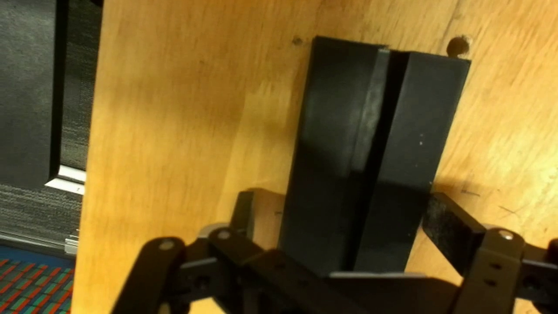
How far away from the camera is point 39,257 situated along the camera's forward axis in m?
1.211

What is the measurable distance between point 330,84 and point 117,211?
12.6cm

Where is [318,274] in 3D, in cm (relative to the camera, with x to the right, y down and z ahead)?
(1.9, 5.8, 16.1)

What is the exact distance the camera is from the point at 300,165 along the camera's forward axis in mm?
146

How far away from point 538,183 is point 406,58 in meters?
0.097

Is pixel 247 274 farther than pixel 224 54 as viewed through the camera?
No

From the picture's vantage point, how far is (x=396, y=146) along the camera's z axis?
0.463ft

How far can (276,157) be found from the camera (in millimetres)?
156

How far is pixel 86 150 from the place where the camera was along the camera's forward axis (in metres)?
1.084

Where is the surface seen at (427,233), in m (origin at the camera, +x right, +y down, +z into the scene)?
(0.072, 0.037, 0.156)

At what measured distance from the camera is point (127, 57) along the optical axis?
5.61 inches

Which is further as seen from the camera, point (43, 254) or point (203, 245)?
point (43, 254)

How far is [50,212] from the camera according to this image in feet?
3.897

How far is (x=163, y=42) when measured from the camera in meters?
0.140

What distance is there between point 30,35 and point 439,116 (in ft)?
0.954

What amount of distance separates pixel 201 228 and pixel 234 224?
4.4 centimetres

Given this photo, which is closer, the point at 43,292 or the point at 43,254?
the point at 43,292

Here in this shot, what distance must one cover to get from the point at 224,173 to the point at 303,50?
0.228 ft

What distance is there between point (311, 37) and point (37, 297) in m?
1.312

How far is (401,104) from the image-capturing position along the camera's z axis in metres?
0.136

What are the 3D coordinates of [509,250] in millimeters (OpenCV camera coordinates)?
(76, 30, 106)

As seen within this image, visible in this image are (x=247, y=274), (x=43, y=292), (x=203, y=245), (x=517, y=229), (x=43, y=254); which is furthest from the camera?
(x=43, y=254)

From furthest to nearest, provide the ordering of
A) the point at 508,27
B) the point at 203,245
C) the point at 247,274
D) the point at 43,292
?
the point at 43,292 > the point at 508,27 > the point at 203,245 > the point at 247,274
